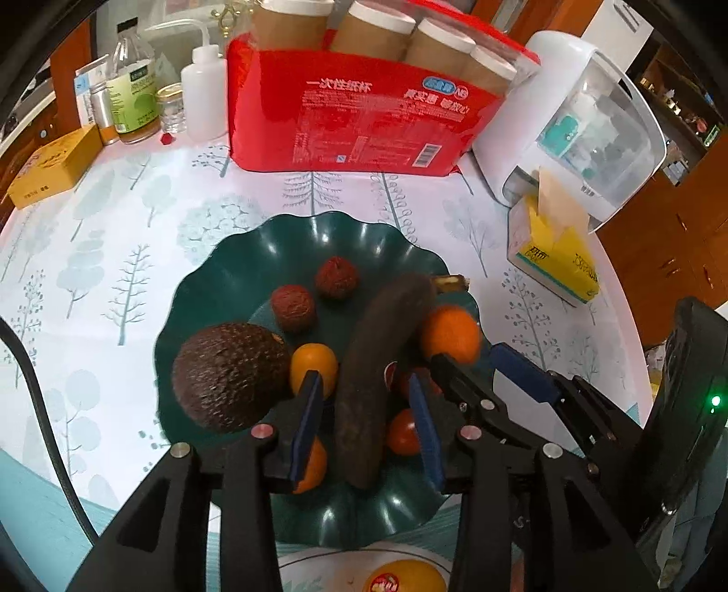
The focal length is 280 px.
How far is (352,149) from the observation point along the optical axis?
0.835ft

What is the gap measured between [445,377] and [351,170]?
247 mm

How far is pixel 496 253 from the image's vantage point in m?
0.295

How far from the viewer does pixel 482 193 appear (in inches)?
13.69

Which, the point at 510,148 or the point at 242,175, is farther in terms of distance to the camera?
the point at 510,148

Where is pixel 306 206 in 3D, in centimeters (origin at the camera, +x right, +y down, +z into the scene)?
(-5.3, -9.9, 25.4)

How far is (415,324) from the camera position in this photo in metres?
0.170

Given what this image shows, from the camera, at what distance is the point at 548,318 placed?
277 mm

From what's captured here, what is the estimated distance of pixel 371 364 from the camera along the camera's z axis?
0.156 m

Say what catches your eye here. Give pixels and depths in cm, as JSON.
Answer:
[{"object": "dark green plate", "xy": [219, 273], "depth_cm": 18.1}, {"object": "blackened banana", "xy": [378, 364], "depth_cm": 15.6}, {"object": "dark brown avocado", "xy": [228, 378], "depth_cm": 12.1}, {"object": "white tablecloth", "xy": [137, 228], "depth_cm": 19.7}, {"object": "red cup pack", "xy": [364, 114], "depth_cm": 21.2}]

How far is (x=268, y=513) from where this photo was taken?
0.053 m

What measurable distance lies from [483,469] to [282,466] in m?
0.058

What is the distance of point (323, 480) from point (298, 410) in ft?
0.309

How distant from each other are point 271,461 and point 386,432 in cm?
11.1

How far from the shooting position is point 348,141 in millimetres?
243

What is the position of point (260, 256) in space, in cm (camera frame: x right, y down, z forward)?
(-7.7, -4.0, 19.9)

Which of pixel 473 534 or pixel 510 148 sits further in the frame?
pixel 510 148

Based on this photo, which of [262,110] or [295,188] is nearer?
[262,110]
